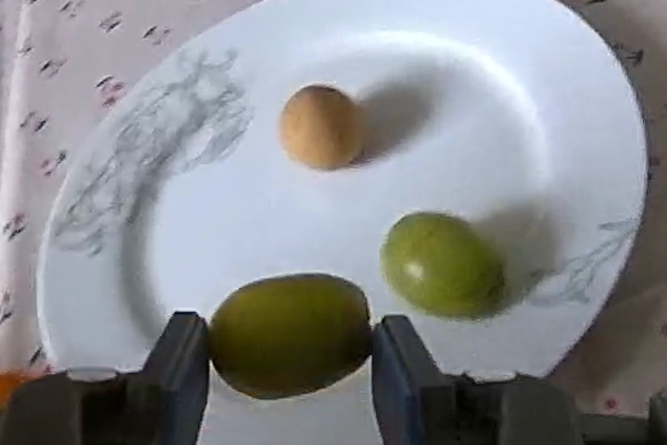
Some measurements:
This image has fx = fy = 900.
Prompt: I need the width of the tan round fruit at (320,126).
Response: 0.027 m

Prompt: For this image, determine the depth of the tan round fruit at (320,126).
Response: 0.283 m

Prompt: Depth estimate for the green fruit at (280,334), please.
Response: 0.137 m

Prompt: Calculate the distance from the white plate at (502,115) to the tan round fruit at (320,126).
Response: 0.058 m

